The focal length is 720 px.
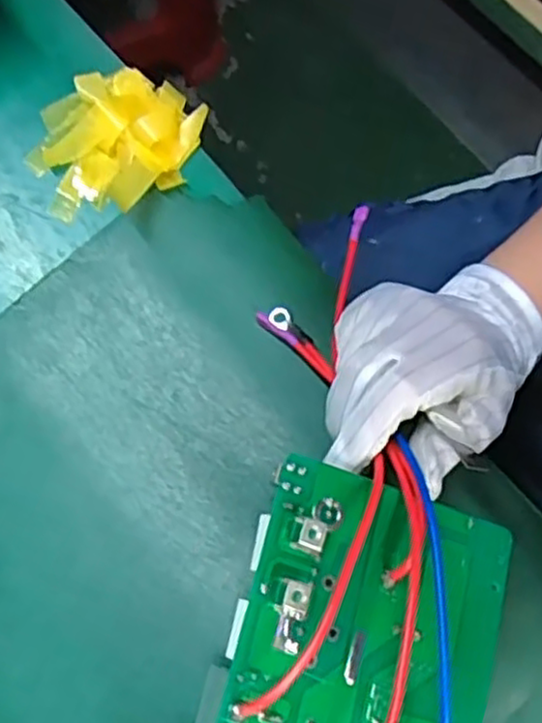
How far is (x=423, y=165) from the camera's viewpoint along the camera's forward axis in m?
1.21

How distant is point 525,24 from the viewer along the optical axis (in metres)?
1.10

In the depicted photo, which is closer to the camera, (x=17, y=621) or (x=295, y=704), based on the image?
(x=295, y=704)

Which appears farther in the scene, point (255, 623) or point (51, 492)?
point (51, 492)

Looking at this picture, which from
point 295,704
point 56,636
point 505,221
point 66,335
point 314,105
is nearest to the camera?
point 295,704

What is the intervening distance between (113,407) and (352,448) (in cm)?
13.2

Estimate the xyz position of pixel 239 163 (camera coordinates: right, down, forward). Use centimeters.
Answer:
(-5.0, -31.3, 116.0)

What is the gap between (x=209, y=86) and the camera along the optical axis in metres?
1.16

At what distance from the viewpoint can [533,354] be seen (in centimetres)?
37.8

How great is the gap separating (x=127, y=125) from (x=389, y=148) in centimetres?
89.8

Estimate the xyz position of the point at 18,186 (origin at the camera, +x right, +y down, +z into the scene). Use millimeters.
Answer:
(-138, -96, 398)

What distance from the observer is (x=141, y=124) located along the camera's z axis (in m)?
0.39

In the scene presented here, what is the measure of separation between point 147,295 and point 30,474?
0.11 metres

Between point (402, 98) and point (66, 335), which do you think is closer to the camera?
point (66, 335)

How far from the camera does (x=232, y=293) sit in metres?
0.39

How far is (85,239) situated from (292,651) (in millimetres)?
239

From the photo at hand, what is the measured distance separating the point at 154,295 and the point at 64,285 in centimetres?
4.9

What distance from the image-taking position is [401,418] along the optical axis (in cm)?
30.9

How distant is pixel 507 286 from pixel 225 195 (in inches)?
6.11

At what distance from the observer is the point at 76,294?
0.39 metres

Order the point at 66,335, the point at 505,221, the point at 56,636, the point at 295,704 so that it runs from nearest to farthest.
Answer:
1. the point at 295,704
2. the point at 56,636
3. the point at 66,335
4. the point at 505,221

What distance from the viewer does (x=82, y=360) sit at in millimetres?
374

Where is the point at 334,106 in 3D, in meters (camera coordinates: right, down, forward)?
(0.103, -0.414, 1.205)
